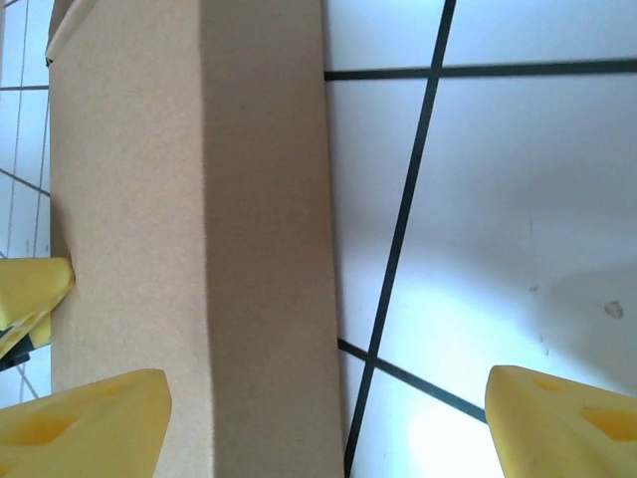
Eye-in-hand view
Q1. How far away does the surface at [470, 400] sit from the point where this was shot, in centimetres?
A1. 11.9 centimetres

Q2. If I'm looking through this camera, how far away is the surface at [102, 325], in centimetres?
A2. 17.4 centimetres

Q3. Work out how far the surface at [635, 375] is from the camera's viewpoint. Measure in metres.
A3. 0.094 metres

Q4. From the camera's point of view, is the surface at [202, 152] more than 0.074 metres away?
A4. yes

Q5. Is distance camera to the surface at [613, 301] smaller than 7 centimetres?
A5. no

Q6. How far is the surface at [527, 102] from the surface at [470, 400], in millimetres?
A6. 89 millimetres

